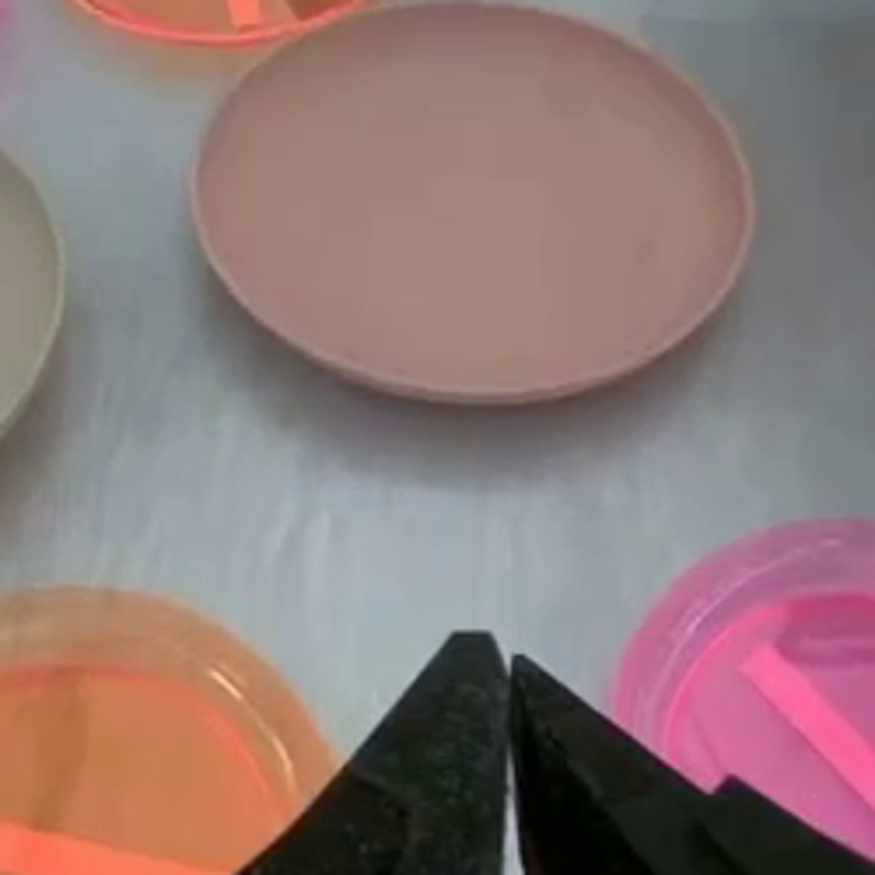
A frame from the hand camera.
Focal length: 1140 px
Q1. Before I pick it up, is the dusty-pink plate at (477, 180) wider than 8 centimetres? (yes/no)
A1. Yes

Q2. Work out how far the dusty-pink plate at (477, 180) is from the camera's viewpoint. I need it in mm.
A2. 417 millimetres from the camera.

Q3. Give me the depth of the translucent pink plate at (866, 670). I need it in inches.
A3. Approximately 12.5 inches.

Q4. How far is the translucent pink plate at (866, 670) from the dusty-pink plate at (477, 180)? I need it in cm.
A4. Close to 21.6 centimetres.

